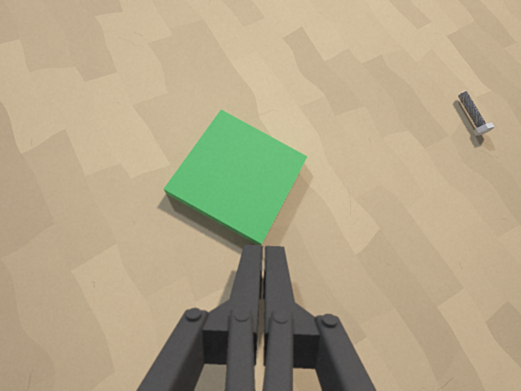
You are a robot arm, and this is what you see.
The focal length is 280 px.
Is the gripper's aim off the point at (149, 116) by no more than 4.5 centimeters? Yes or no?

no

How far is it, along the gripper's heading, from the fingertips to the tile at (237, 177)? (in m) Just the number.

0.024

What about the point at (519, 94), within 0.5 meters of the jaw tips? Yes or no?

yes

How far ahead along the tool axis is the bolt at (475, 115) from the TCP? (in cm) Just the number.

8.3

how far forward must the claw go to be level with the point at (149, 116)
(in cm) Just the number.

4.6

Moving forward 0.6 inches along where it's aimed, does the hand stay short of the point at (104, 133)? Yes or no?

yes

